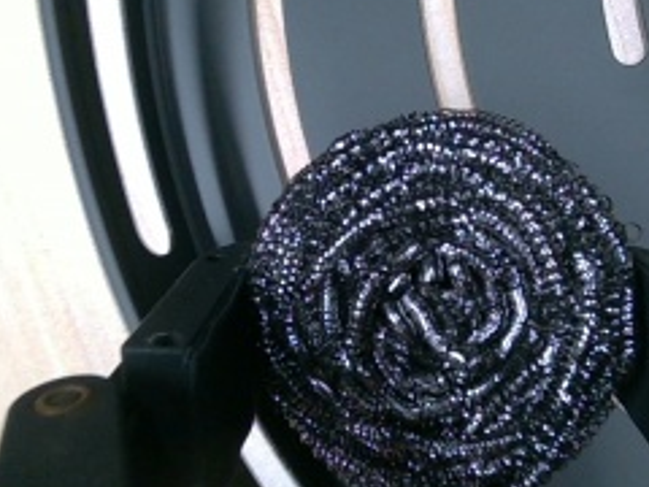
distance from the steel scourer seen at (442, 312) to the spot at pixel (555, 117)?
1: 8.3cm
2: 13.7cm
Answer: 1
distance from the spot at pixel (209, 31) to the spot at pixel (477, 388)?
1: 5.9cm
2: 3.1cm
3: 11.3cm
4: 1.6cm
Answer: 3
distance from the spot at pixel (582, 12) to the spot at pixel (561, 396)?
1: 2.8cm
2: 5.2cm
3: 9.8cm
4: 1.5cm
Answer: 3
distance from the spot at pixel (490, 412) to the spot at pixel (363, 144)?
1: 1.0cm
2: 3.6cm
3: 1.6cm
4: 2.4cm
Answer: 2
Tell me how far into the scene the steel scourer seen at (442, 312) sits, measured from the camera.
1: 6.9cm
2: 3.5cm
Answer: 1
